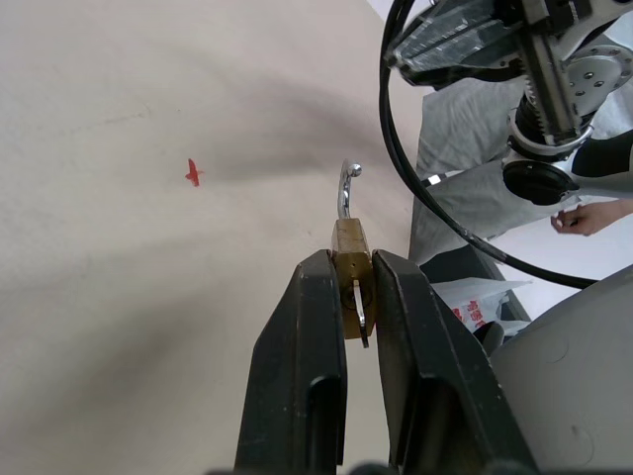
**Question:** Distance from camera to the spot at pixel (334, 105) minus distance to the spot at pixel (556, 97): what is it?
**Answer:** 18.2 cm behind.

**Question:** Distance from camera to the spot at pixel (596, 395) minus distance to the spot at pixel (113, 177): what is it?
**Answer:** 5.3 cm behind.

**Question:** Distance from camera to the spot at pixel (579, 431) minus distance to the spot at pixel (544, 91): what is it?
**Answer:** 5.2 cm behind.

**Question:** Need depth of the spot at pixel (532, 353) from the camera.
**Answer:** Somewhere near 24.4 cm.

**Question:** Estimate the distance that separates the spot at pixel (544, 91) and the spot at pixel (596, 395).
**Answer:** Just about 16.3 cm.

